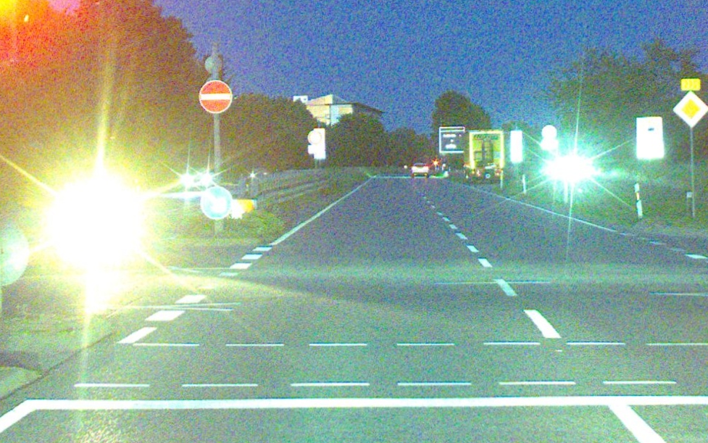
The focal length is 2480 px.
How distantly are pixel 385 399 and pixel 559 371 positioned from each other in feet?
7.92

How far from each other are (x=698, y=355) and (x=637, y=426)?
5.37 meters

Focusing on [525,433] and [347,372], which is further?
[347,372]

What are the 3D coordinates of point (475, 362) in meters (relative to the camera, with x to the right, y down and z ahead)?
(0.90, 1.03, 18.30)

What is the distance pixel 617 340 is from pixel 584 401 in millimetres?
5295

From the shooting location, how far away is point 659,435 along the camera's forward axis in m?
13.5

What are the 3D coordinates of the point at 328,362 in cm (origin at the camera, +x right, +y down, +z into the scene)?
(-19, 103, 1830)

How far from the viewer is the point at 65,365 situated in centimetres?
1794

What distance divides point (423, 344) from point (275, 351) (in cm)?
142

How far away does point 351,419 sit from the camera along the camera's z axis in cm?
1434

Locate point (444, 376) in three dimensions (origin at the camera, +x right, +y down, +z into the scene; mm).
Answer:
(636, 1078, 17387)

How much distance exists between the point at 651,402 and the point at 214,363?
13.5ft

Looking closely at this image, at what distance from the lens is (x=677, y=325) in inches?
893

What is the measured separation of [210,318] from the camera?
23679mm

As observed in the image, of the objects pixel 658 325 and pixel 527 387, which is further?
pixel 658 325

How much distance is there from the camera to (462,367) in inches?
706

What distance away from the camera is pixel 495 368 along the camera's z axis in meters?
17.9

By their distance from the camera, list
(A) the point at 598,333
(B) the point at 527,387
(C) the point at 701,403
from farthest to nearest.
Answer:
1. (A) the point at 598,333
2. (B) the point at 527,387
3. (C) the point at 701,403

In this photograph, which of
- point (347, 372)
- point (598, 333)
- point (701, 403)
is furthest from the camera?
point (598, 333)

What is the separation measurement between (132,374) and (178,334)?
3994mm

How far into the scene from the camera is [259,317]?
23.7 meters

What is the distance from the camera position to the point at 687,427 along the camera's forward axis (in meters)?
13.9

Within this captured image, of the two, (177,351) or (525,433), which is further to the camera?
(177,351)
